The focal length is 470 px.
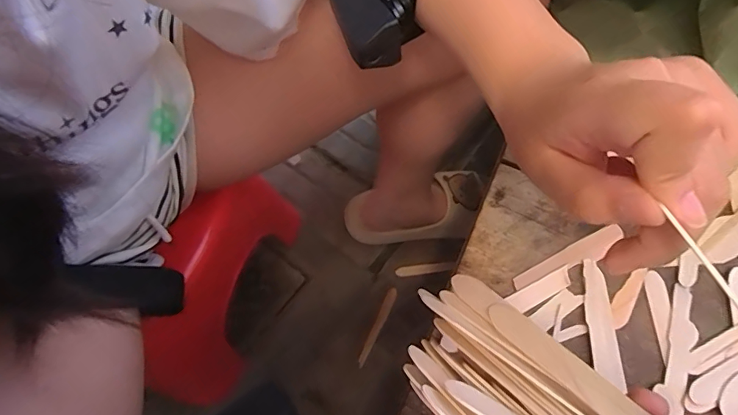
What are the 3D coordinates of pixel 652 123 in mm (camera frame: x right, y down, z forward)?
(84, -25, 140)

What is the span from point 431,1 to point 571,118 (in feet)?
0.454

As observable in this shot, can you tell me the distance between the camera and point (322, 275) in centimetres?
74.3

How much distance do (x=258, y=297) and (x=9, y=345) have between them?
1.520 ft

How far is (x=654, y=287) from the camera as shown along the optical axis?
0.333 m

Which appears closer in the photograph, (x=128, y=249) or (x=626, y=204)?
(x=626, y=204)

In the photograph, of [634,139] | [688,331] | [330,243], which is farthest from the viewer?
[330,243]

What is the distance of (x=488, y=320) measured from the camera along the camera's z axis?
199mm

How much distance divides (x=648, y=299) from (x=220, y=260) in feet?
1.398

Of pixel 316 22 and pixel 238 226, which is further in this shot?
pixel 238 226

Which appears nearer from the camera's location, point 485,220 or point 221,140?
point 485,220

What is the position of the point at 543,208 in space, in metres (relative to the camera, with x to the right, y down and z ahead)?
(0.130, 0.001, 0.353)

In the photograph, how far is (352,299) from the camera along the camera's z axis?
73.0 centimetres

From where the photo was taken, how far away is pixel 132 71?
0.268 metres

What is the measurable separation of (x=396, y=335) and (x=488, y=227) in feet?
1.333

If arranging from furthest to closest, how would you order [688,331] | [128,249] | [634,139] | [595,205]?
[128,249], [688,331], [595,205], [634,139]

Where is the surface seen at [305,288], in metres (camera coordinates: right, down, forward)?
(-0.099, 0.126, 0.734)

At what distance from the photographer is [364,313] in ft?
2.370

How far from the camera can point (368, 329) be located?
71.1 cm

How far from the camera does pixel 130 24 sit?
24.8 centimetres

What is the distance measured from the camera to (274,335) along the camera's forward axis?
703mm

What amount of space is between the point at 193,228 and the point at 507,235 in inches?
13.12

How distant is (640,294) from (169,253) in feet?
1.377
